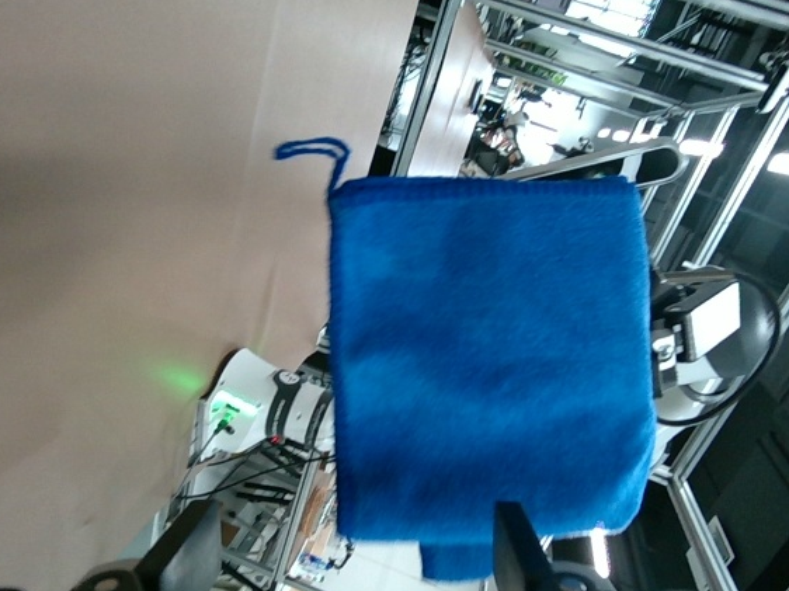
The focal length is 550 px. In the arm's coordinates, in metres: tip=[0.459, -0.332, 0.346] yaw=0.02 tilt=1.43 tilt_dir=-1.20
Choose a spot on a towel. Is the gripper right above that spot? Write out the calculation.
Towel: at (483, 371)
Where the gripper would land: left of the picture
Gap right in the picture ≈ 0.061 m
Gap up in the picture ≈ 0.006 m
Picture right, in the arm's axes = (cos(yaw), sin(yaw)) = (cos(0.02), sin(0.02)) = (1.000, 0.020)
Picture up, in the arm's axes = (-sin(yaw), cos(yaw)) = (-0.020, 1.000)
Move = gap right × picture right + gap up × picture up = 0.061 × (1.000, 0.020) + 0.006 × (-0.020, 1.000) = (0.061, 0.007) m
New position = tip + move = (0.459, -0.332) + (0.061, 0.007) = (0.520, -0.325) m
Length of the move = √(0.061² + 0.007²) = 0.061 m
Lined up (within 0.02 m)? 0.061 ≥ 0.02, so no
